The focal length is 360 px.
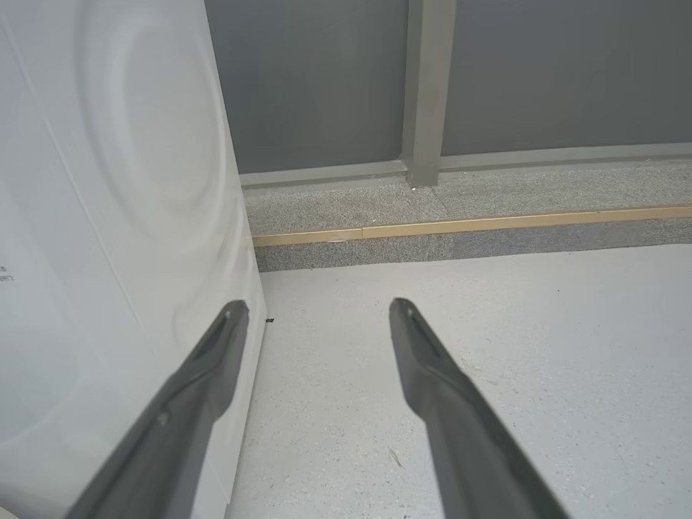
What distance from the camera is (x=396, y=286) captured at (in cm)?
86.9

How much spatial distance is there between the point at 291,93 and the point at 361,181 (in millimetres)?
318

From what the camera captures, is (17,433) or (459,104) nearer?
(17,433)

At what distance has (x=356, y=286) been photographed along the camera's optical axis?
0.874 m

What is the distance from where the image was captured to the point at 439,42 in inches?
33.86

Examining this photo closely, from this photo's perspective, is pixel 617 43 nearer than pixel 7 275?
No

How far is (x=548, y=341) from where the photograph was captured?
0.709 meters

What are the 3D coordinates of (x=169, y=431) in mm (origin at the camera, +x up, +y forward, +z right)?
(-33, 66, -34)

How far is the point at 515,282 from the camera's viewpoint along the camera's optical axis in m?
0.869

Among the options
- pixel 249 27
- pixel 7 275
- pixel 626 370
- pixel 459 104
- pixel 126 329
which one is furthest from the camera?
pixel 459 104

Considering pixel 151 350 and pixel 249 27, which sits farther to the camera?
pixel 249 27

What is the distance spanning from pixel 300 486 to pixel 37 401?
1.201 ft

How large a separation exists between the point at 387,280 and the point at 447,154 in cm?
46.2

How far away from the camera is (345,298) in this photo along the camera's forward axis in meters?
0.841

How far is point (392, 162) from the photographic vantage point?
1.080m

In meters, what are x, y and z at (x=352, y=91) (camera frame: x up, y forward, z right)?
(0.453, 0.953, 0.015)

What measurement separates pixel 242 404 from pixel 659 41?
1.342 meters

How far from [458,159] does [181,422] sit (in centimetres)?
113.8

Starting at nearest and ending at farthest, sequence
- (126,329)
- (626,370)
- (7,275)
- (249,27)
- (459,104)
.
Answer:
1. (7,275)
2. (126,329)
3. (626,370)
4. (249,27)
5. (459,104)

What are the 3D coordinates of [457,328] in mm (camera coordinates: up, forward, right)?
(-141, 751, 227)

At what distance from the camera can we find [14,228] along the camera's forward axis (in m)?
0.173

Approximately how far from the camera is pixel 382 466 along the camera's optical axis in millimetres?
517

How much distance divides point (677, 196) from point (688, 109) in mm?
320
